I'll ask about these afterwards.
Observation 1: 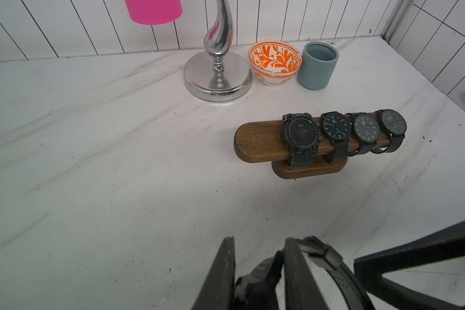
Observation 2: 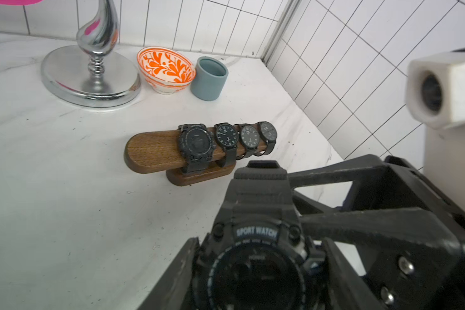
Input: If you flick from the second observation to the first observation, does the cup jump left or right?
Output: right
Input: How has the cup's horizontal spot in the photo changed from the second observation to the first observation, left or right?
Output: right
